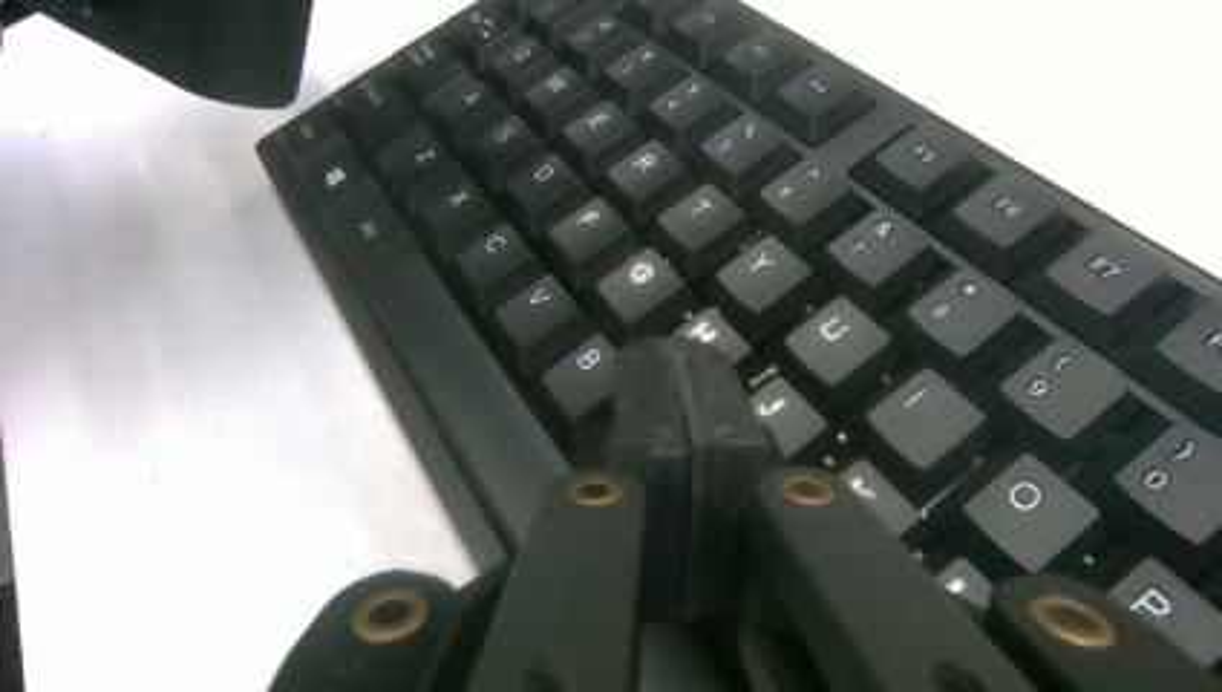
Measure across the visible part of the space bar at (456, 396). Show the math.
Actual span ≈ 1.7 cm
Endpoints: (429, 413), (501, 370)
Apparent span = sqrt((501 - 429)^2 + (413 - 370)^2) = 84 px
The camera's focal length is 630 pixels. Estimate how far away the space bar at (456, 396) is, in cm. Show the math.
Depth = focal length * actual span / apparent span = 630 * 1.7 / 84 = 12.8 cm
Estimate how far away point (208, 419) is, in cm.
15.4
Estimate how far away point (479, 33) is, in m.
0.18
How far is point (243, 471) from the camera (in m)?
0.14
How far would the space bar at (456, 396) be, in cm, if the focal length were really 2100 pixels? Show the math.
Depth = focal length * actual span / apparent span = 2100 * 1.7 / 84 = 42.5 cm
